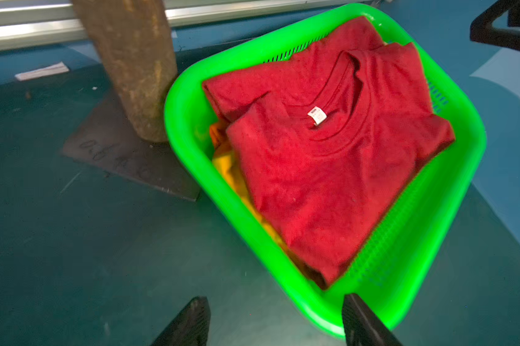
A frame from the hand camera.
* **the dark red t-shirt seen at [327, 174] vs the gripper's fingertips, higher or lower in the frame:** higher
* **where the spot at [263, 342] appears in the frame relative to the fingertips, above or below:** below
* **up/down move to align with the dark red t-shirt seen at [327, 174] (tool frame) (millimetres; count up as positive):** -29
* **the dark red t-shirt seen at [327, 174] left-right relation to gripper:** right
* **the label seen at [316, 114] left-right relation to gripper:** right
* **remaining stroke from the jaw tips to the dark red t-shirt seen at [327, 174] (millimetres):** 160
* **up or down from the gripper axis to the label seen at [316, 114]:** up
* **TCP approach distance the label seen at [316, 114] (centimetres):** 22
